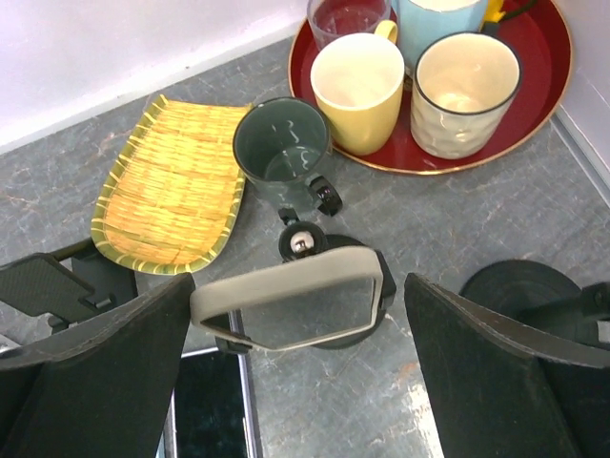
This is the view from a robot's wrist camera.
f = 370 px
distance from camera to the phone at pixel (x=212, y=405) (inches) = 13.6
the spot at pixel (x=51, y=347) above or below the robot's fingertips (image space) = below
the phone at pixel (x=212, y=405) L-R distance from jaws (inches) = 3.3 to the left
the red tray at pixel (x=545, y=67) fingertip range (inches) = 16.3
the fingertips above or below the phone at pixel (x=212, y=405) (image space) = above
